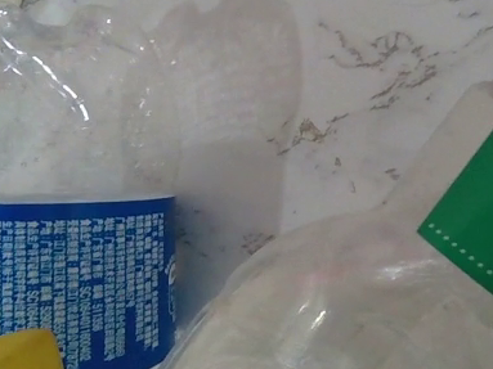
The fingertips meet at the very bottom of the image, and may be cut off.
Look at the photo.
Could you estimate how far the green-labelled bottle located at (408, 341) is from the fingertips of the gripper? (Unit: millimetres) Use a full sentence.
From the fingertips, the distance to the green-labelled bottle located at (408, 341) comes to 23mm.
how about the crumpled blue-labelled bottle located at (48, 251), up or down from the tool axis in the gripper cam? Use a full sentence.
Aiming the end effector at the crumpled blue-labelled bottle located at (48, 251) requires, in the camera image, a move up.
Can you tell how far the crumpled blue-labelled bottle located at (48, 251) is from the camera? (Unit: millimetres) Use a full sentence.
In camera coordinates, the crumpled blue-labelled bottle located at (48, 251) has a depth of 107mm.
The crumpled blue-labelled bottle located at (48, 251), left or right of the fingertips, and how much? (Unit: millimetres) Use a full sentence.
The TCP must translate sideways to align with the crumpled blue-labelled bottle located at (48, 251), by 55mm to the left.
